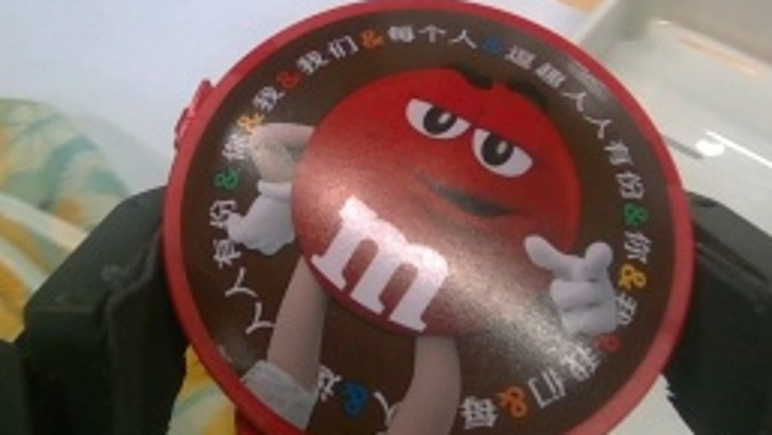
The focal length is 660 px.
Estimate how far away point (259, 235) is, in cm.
7.9
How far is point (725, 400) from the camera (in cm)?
7.7
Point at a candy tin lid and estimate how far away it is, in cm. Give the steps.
Pixel: (431, 244)
Endpoints: (173, 285), (682, 201)
Apparent size = √((682 - 173)² + (285 - 201)²) = 516 px
Actual size ≈ 6.4 cm
Distance = focal length × actual size / apparent size = 660 × 6.4 / 516 = 8.2 cm
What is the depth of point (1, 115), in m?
0.260
